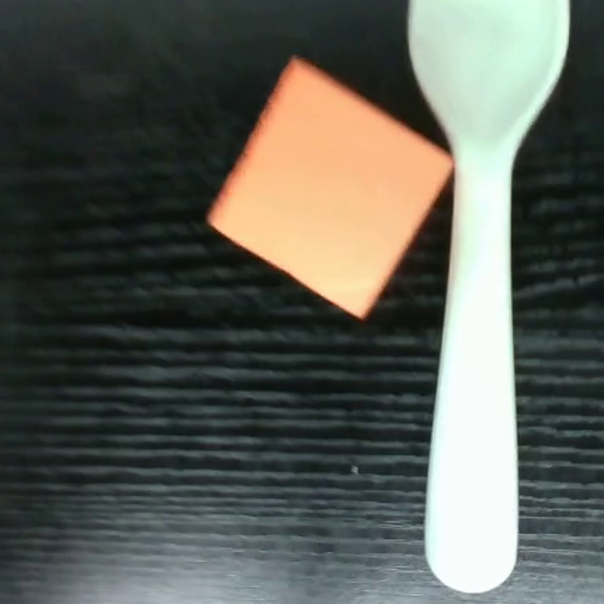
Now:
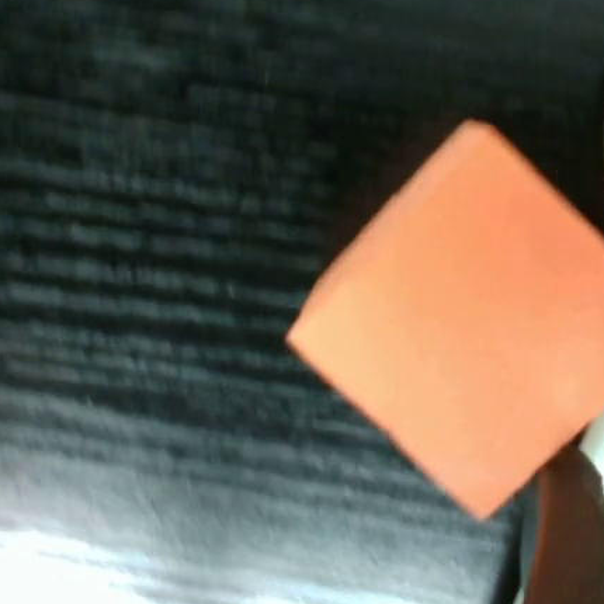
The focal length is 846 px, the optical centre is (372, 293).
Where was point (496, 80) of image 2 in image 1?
[343, 44]
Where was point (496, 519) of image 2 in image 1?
[416, 358]
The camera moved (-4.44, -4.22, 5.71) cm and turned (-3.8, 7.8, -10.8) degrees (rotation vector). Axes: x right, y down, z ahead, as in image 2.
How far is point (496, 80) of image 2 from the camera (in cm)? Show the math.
Same point in image 1: (343, 44)
Lens distortion: small
Without the rotation = (343, 44) rotated by (3.8, -7.8, 10.8) degrees = (280, -33)
Parallax in x = 280 - 496 = -216 px
Pixels from centre = 280 - 372 = -92 px
Depth = (focal length × move right - pixels from centre × move ahead) / parallax = (846 × (-4.44) - (-92) × 5.71) / (-216) = (-3756.24 - (-525.32)) / (-216) = -3230.92 / (-216) = 15.0 cm
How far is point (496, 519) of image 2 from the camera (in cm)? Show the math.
Same point in image 1: (416, 358)
Lens distortion: small
Without the rotation = (416, 358) rotated by (3.8, -7.8, 10.8) degrees = (294, 298)
Parallax in y = 298 - 519 = -221 px
Pixels from centre = 298 - 293 = 5 px
Depth = (focal length × move down - pixels from centre × move ahead) / parallax = (846 × (-4.22) - 5 × 5.71) / (-221) = (-3570.12 - 28.55) / (-221) = -3598.67 / (-221) = 16.3 cm
